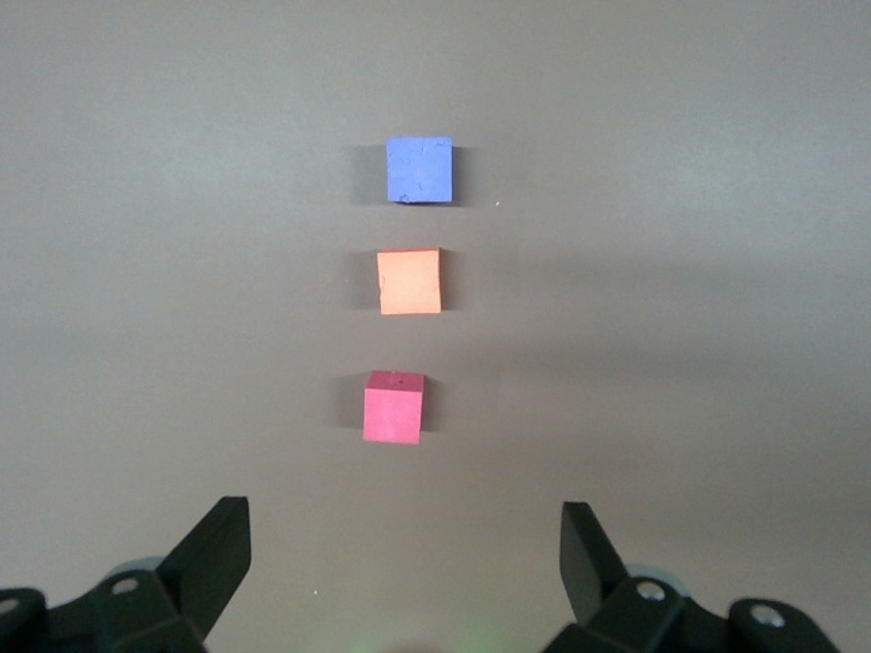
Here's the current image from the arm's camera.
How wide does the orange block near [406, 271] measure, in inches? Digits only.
2.3

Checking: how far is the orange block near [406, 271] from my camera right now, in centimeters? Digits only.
52.2

